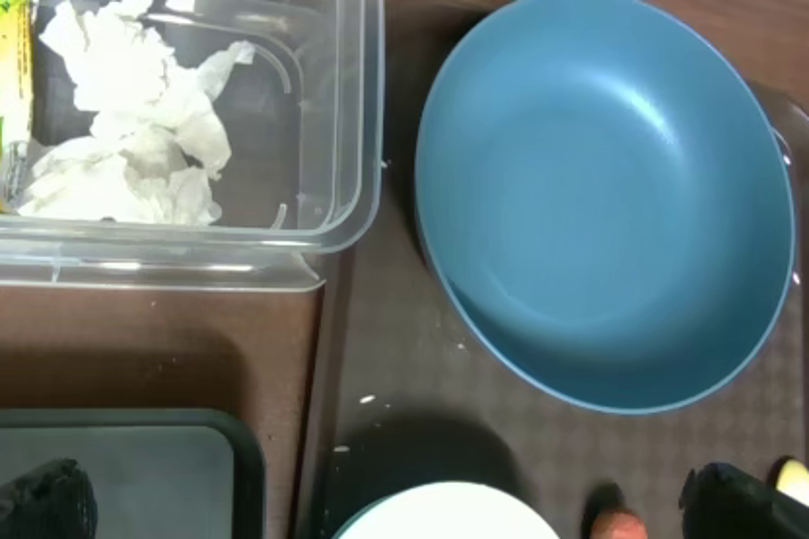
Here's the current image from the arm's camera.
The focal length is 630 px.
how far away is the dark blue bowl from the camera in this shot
34.5 cm
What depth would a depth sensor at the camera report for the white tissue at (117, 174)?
25.1 cm
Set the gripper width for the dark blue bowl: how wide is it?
18.8 cm
